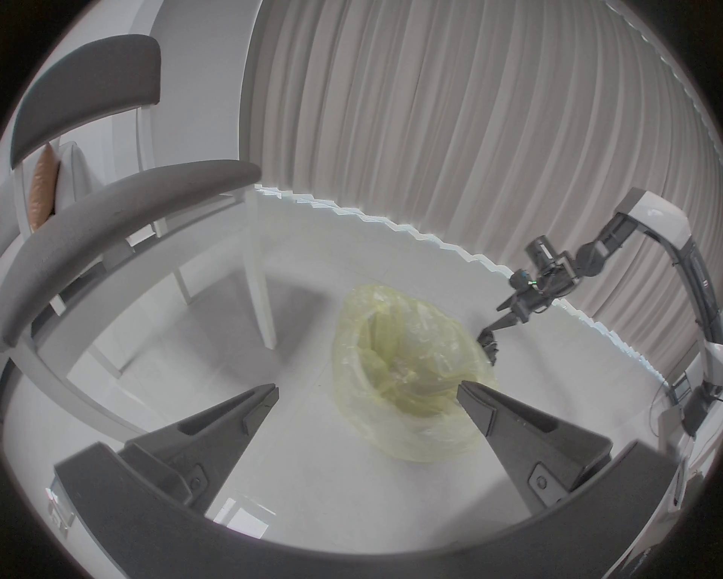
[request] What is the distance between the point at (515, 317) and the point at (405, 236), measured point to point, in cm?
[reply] Approximately 101.7 cm
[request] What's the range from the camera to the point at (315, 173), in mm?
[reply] Approximately 1361 mm
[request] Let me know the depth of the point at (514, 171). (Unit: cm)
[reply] Approximately 84.6 cm
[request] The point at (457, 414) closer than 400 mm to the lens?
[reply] Yes
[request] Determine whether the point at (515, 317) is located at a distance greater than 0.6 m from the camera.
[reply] No
